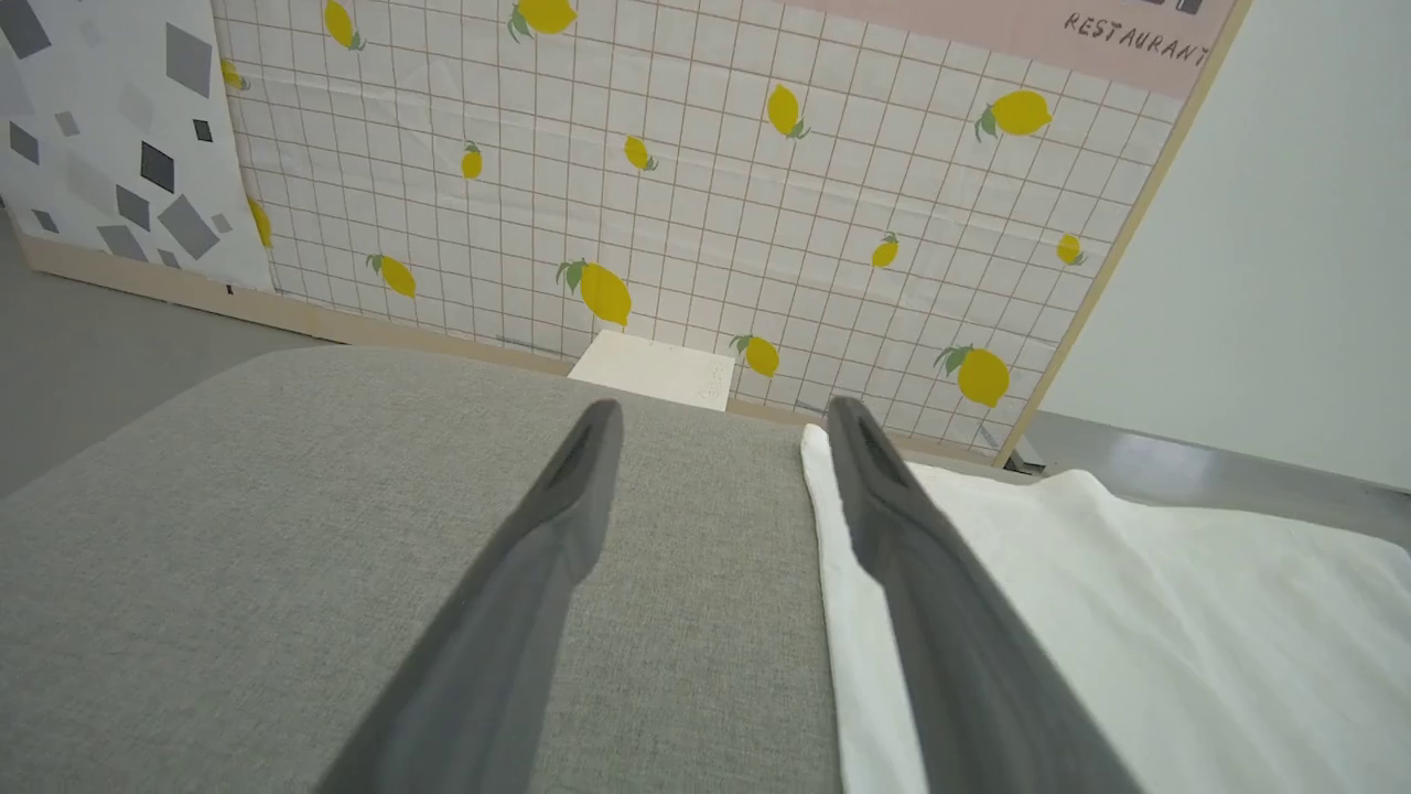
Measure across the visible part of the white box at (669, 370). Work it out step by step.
Actual span ≈ 22.7 cm
Opposite edges: (586, 351), (731, 385)
Span in pixels = sqrt((731 - 586)^2 + (385 - 351)^2) = 149 px
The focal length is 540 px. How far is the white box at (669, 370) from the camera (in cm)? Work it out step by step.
Distance = focal length * actual span / span in pixels = 540 * 22.7 / 149 = 82.3 cm
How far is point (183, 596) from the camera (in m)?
0.19
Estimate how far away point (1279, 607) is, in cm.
26.6
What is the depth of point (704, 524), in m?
0.25
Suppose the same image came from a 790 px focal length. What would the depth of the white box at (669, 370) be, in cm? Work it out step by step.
Distance = focal length * actual span / span in pixels = 790 * 22.7 / 149 = 120.4 cm
